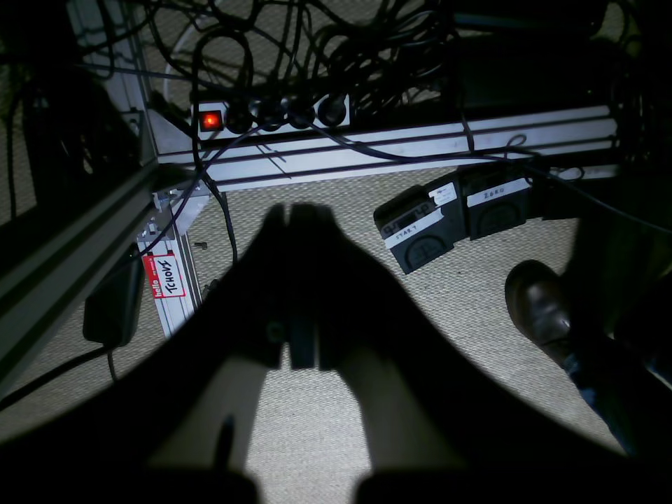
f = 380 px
Estimate depth: the point at (433, 127). (in millimetres) Answer in JSON. -> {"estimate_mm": 538}
how far away is the point at (433, 127) from the point at (95, 85)
(in millimetres) Answer in JSON. -> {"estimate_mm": 426}
Could you work out the distance between the point at (330, 469) and the point at (96, 64)? (in millimetres) Answer in JSON. -> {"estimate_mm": 908}
How far does the camera sit from the point at (96, 64)? (in millimetres) Answer in JSON. -> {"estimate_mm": 414}
The point at (466, 204) and the point at (422, 429): which of them is farther from the lens? Answer in JSON. -> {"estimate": "point at (466, 204)"}
Measure how far the point at (485, 193) and the point at (422, 429) are from each other. (in millimetres) Answer in JSON. -> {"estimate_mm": 592}
